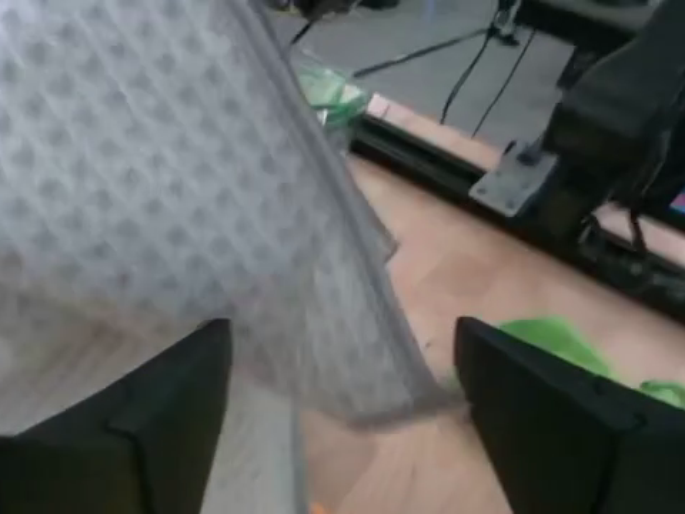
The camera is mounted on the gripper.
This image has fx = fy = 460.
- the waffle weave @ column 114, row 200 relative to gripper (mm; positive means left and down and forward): (53, -33, 6)
